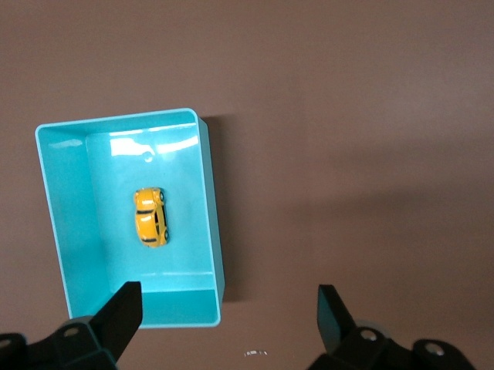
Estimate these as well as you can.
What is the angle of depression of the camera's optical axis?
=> Approximately 81°.
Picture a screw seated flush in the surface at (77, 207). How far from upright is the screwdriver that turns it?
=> Approximately 85°.
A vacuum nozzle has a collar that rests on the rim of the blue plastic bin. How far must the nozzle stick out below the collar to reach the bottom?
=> Approximately 9.4 cm.
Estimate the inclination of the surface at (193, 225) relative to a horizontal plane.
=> Approximately 1°.
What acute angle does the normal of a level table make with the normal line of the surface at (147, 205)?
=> Approximately 21°.
